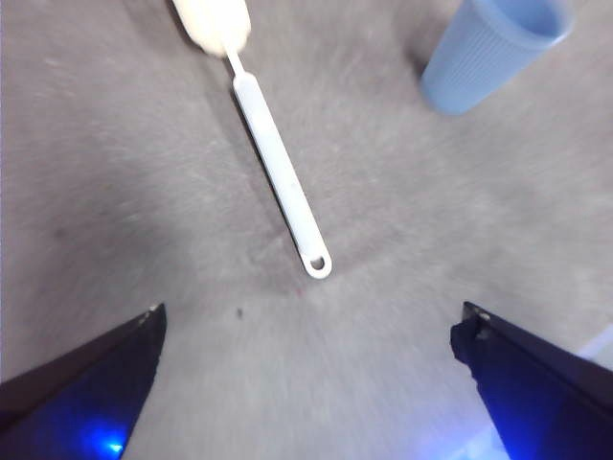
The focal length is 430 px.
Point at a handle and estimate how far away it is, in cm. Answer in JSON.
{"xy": [313, 253], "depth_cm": 30.9}
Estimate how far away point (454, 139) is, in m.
0.397
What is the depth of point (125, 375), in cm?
10.3
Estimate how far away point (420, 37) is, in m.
0.436
